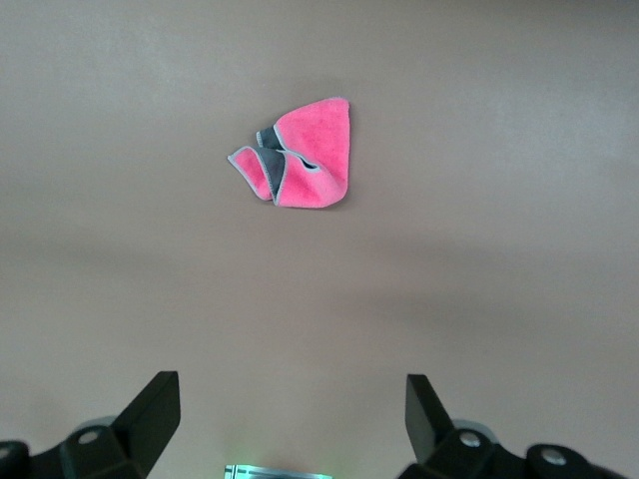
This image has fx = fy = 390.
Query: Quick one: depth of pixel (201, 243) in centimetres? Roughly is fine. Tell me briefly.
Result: 58 cm, roughly.
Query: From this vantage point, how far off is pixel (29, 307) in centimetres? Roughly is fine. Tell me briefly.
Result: 60 cm.
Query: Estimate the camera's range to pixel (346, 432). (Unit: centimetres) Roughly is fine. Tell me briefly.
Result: Its depth is about 66 cm.
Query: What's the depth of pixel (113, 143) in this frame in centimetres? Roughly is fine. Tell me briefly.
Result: About 54 cm from the camera.
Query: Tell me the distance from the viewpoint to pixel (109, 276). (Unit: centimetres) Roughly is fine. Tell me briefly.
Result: I'd estimate 59 cm.
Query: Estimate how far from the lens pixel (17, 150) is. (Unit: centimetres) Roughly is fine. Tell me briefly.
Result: Around 54 cm.
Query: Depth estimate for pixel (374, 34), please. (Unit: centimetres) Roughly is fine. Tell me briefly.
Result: 51 cm, roughly.
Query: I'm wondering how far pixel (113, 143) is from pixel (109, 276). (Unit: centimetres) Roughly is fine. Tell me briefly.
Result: That's roughly 20 cm.
